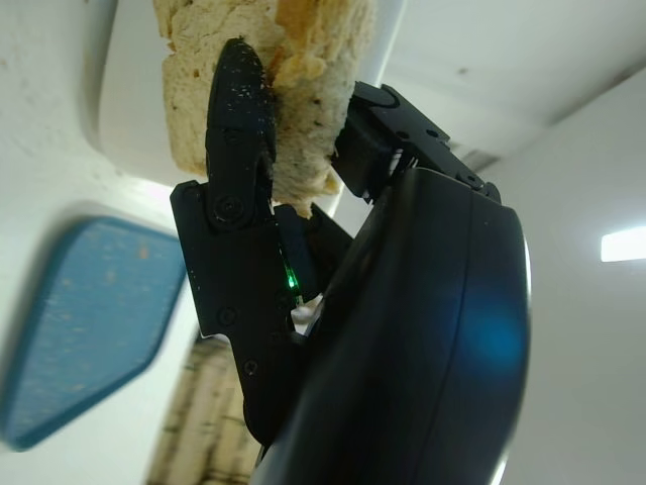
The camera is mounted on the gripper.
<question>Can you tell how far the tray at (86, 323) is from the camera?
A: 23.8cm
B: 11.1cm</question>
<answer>A</answer>
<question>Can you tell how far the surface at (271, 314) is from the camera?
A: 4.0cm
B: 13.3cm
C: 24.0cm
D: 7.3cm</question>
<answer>D</answer>
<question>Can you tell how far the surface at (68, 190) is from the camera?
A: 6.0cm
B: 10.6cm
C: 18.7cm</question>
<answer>C</answer>
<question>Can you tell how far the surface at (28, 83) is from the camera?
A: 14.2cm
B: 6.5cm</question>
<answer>A</answer>
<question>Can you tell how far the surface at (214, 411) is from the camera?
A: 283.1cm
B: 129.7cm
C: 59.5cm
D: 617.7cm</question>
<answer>A</answer>
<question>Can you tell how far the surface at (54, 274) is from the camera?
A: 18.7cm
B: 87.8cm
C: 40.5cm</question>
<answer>A</answer>
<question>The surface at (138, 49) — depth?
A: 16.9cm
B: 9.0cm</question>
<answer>A</answer>
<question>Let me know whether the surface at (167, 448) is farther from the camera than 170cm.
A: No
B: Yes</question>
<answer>B</answer>
